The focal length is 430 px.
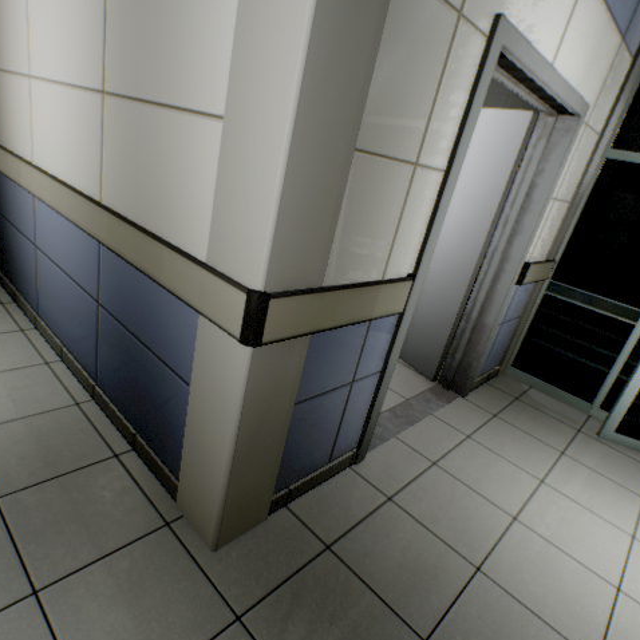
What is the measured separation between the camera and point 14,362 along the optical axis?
259 cm

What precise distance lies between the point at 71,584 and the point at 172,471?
551 millimetres

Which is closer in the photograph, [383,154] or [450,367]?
[383,154]

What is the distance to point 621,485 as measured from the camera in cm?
288

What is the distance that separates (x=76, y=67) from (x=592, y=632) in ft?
11.2

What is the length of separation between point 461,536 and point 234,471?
125 cm

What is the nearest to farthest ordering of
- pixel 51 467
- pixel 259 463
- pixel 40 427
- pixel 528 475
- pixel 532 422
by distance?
pixel 259 463 → pixel 51 467 → pixel 40 427 → pixel 528 475 → pixel 532 422

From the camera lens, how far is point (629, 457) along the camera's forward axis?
325cm

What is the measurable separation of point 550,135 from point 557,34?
2.79 ft

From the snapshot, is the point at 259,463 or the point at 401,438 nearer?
the point at 259,463

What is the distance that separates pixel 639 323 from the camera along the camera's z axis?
3.46 m

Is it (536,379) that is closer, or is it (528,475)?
(528,475)

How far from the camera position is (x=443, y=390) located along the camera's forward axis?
3.55 metres

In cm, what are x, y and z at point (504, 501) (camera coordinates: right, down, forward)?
(104, 104, 245)

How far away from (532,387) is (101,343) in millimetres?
3638

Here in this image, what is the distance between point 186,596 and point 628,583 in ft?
6.84

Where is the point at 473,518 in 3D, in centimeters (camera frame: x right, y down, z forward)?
(80, 105, 226)

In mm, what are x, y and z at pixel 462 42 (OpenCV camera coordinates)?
(518, -1011, 1602)

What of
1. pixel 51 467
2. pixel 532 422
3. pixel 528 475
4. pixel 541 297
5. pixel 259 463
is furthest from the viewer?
pixel 541 297

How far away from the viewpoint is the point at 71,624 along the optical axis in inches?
54.0

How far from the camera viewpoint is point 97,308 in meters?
2.25

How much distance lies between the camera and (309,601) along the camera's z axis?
5.38ft

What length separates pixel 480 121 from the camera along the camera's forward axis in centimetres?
319
